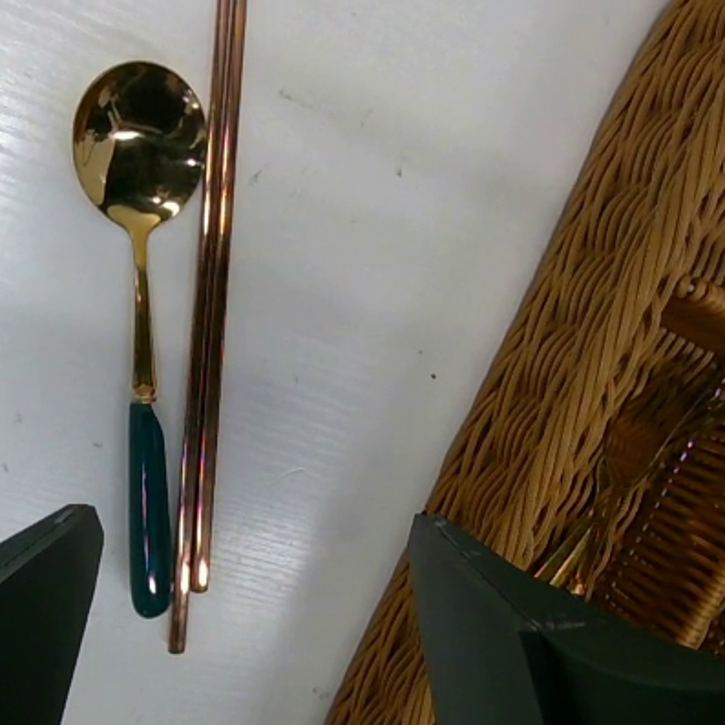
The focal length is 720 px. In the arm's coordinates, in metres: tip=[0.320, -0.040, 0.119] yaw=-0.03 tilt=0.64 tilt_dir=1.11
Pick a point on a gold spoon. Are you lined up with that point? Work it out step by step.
Gold spoon: at (143, 349)
Going straight down, the gripper lands at: (169, 402)
Offset right in the image ≈ -0.009 m
Offset up in the image ≈ 0.020 m
Image right, in the arm's axes = (cos(yaw), sin(yaw)) = (cos(-0.03), sin(-0.03)) = (1.000, -0.030)
Image up, in the arm's axes = (-sin(yaw), cos(yaw)) = (0.030, 1.000)
Move = offset right × image right + offset up × image up = -0.009 × (1.000, -0.030) + 0.020 × (0.030, 1.000) = (-0.008, 0.020) m
Target = tip + move = (0.320, -0.040) + (-0.008, 0.020) = (0.312, -0.020) m
Distance to move = √((-0.008)² + 0.020²) = 0.022 m
Lined up (within 0.02 m)? 0.022 ≥ 0.02, so no
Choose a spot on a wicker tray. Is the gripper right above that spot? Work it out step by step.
Wicker tray: at (607, 364)
Going straight down, the gripper lands at: (169, 402)
Offset right in the image ≈ 0.124 m
Offset up in the image ≈ 0.019 m
Image right, in the arm's axes = (cos(yaw), sin(yaw)) = (cos(-0.03), sin(-0.03)) = (1.000, -0.030)
Image up, in the arm's axes = (-sin(yaw), cos(yaw)) = (0.030, 1.000)
Move = offset right × image right + offset up × image up = 0.124 × (1.000, -0.030) + 0.019 × (0.030, 1.000) = (0.125, 0.015) m
Target = tip + move = (0.320, -0.040) + (0.125, 0.015) = (0.445, -0.025) m
Distance to move = √(0.125² + 0.015²) = 0.126 m
Lined up (within 0.02 m)? 0.126 ≥ 0.02, so no
